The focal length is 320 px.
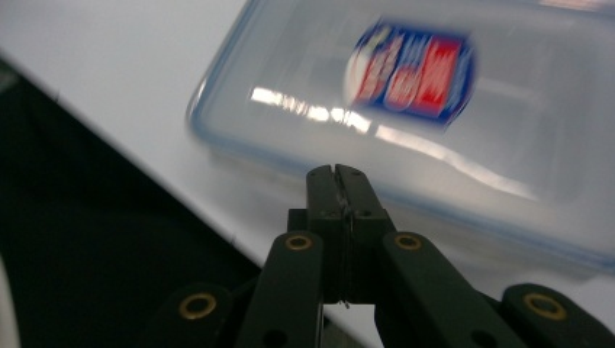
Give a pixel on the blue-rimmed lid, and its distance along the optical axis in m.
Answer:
(435, 93), 0.213 m

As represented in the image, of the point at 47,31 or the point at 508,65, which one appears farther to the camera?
the point at 47,31

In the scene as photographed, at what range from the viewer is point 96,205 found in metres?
0.23

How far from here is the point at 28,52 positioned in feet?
0.92

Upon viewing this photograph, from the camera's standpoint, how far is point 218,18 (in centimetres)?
26.2

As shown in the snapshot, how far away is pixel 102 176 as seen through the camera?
0.769 ft

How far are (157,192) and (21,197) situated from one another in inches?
4.48

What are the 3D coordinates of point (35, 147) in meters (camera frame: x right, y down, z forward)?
(-0.217, -0.021, 0.250)

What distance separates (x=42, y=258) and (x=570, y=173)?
1.157 feet

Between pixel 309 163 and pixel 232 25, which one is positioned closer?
pixel 309 163

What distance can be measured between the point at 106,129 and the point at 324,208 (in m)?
0.23

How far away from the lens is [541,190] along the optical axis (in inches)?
7.25

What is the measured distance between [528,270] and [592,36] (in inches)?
6.46

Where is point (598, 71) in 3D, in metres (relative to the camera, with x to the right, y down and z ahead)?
(0.187, -0.066, 0.202)

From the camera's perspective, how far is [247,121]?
0.745 ft

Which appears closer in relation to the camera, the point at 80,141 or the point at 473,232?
the point at 473,232

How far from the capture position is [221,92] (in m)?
0.24

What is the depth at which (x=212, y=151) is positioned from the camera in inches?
8.81
